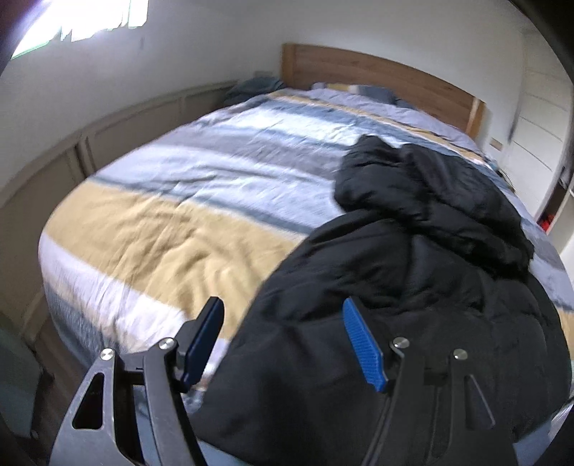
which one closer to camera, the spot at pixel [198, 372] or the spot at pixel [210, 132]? The spot at pixel [198, 372], by the look of it.
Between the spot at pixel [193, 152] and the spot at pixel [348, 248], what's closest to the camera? The nearer one is the spot at pixel [348, 248].
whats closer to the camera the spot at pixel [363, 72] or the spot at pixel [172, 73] The spot at pixel [172, 73] sits closer.
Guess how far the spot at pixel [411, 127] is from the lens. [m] Somewhere near 1.171 m.
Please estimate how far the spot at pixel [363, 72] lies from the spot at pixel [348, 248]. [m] ~1.909 m
